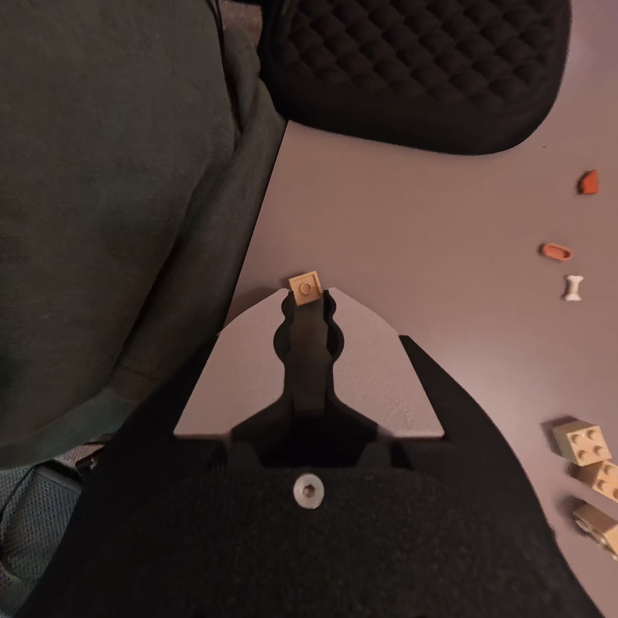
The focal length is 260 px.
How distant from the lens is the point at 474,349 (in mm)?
148

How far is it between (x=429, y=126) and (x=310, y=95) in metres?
0.072

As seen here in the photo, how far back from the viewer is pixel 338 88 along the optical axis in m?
0.152

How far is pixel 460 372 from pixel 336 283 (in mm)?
87

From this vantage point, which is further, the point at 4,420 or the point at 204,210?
the point at 204,210

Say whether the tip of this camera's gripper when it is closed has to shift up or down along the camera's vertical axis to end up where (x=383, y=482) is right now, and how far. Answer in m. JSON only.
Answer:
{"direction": "down", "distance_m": 0.043}

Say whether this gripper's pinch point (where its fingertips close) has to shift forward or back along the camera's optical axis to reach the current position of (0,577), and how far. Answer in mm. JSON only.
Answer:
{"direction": "forward", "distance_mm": 40}

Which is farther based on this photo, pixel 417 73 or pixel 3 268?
pixel 417 73

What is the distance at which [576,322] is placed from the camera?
0.146 m

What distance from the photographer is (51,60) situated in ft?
0.274

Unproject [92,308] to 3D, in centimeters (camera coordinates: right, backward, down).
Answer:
(-8.9, -10.7, 0.0)

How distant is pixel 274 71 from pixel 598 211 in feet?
0.690

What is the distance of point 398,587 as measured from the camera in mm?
39

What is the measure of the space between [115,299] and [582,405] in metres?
0.241

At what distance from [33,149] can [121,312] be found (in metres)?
0.062

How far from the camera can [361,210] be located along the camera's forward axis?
162mm

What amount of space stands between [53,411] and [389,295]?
6.69 inches

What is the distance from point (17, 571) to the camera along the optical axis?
0.603 feet

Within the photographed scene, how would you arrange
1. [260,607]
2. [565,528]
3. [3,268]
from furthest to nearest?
[565,528]
[3,268]
[260,607]

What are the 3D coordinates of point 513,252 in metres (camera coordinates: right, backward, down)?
(0.121, -0.153, -0.033)

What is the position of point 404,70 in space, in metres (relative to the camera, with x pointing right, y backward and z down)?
(0.055, -0.149, -0.138)

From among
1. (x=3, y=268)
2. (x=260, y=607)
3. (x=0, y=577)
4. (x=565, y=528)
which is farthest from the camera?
(x=0, y=577)

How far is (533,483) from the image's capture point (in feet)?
0.453

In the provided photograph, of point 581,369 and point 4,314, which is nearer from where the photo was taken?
point 4,314

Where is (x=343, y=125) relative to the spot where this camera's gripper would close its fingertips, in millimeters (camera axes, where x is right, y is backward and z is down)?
(22, -18, -106)

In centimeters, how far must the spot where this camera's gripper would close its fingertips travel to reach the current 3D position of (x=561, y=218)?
15.6

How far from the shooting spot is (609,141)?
157mm
